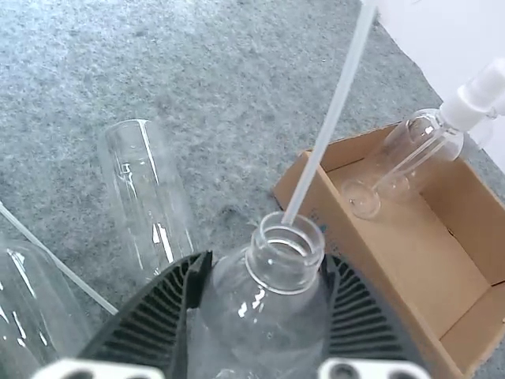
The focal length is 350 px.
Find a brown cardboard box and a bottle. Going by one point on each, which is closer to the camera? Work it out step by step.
Brown cardboard box: at (432, 253), depth ≈ 30.0 cm
Bottle: at (421, 146), depth ≈ 23.2 cm
Comparison: 23.2 < 30.0
Closer: bottle
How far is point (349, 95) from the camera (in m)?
0.380
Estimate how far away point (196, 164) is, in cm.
25.8
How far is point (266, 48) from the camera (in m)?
0.366
